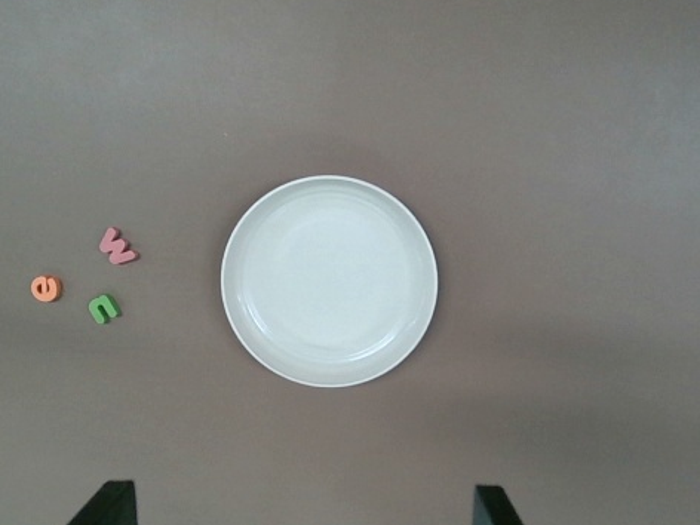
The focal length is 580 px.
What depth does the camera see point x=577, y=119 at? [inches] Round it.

Close to 20 in.

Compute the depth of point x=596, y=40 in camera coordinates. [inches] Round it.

Point x=596, y=40 sits about 20 in away.

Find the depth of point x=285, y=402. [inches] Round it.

About 23 in from the camera.

